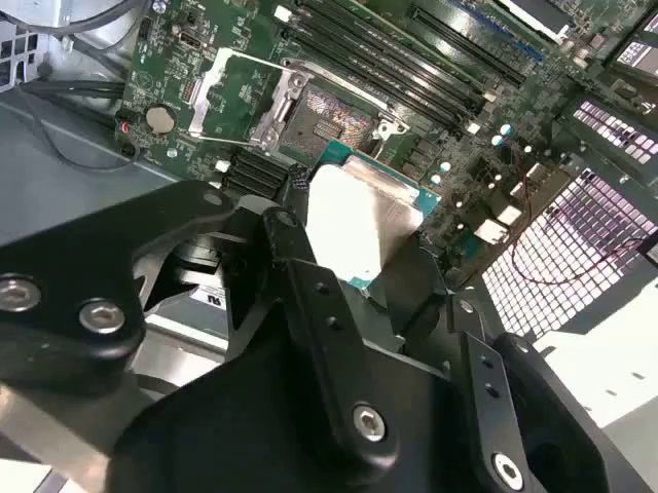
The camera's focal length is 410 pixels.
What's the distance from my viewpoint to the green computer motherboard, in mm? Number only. 286
